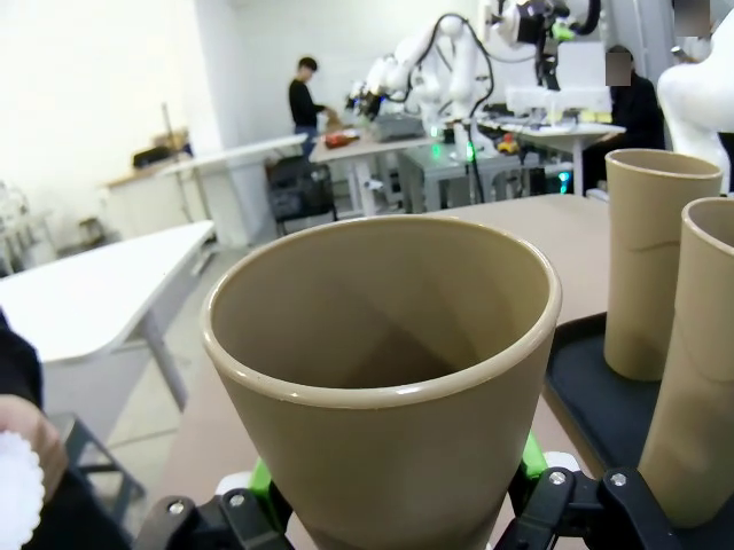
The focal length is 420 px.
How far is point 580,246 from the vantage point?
1.607 ft

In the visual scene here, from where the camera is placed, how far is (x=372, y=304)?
0.13m

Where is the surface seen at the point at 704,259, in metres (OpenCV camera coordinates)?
(0.120, -0.008, 0.114)

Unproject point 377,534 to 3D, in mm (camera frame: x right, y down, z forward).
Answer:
(2, 58, 84)

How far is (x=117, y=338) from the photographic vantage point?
0.49 metres

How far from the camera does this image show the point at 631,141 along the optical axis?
2270 millimetres

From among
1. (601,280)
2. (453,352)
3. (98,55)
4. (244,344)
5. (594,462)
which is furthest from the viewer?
(98,55)

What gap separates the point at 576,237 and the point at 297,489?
54.0 cm

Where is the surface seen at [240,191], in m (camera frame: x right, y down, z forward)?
(-1.070, -0.755, 3.352)

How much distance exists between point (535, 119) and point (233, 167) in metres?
2.33

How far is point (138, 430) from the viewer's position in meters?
1.45

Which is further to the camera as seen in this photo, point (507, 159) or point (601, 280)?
point (507, 159)

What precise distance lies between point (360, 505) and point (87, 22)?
202.24 inches

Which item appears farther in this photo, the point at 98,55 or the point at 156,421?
the point at 98,55

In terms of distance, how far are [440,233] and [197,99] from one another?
3.48 m

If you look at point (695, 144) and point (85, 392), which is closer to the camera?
point (695, 144)

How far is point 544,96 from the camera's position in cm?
188.4

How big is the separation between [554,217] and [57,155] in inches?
199.15

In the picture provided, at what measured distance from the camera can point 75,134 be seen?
3612 mm

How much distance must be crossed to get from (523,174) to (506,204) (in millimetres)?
1461

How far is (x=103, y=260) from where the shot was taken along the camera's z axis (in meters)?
0.83

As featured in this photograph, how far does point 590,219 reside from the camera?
1.878 feet

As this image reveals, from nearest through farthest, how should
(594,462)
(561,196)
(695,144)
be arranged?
(594,462) < (695,144) < (561,196)
